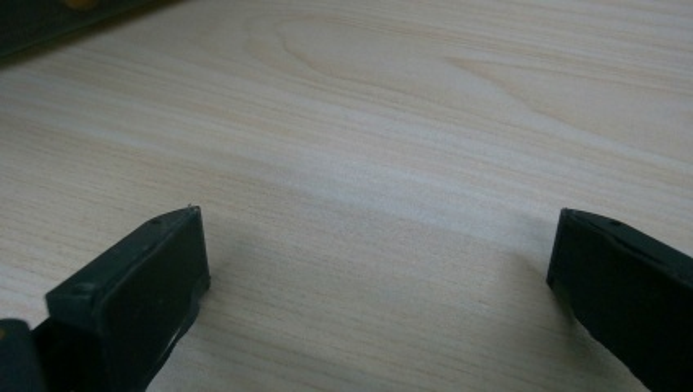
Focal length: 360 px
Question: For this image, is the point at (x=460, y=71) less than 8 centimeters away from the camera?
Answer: no

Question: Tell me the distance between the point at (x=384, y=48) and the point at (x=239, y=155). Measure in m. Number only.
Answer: 0.071

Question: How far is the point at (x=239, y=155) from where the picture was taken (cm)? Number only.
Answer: 11.7

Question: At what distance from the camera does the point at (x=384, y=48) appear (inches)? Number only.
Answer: 5.5

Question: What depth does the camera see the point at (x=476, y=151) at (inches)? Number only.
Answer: 4.6

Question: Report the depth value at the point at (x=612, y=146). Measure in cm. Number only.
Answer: 11.8

